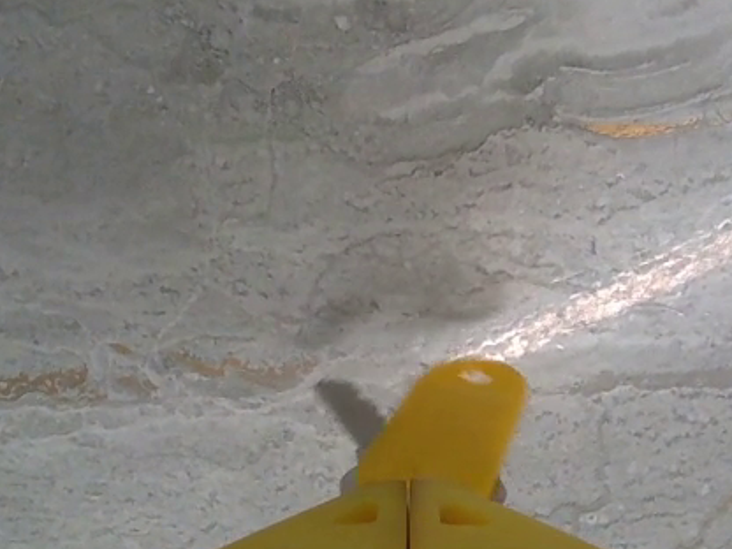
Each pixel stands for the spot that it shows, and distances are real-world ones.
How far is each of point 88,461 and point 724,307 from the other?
0.502ft

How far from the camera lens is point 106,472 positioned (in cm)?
17.4

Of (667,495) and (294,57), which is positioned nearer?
(294,57)

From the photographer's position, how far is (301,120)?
0.456 feet

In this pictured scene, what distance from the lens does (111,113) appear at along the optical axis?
0.468 ft

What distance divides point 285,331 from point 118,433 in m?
0.051

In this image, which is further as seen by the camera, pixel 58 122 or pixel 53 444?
pixel 53 444

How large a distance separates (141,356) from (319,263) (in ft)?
0.159

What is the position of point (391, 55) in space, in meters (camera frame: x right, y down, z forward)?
(0.005, -0.042, 0.133)

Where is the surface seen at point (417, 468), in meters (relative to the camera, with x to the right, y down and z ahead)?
(0.008, 0.029, 0.105)

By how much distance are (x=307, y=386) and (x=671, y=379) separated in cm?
8.2

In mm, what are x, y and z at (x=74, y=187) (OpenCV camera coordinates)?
(-62, -19, 149)

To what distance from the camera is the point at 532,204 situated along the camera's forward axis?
140 mm

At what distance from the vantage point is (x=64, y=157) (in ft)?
0.482

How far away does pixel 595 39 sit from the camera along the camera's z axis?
0.128 meters

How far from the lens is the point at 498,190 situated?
140 millimetres

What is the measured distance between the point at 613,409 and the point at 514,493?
32 mm

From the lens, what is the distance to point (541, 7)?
12.7cm

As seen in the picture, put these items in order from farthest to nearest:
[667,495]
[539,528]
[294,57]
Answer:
[667,495]
[294,57]
[539,528]

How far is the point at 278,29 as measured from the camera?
0.438 feet

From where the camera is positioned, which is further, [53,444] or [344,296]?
[53,444]

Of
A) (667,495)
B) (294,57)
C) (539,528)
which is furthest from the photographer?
(667,495)
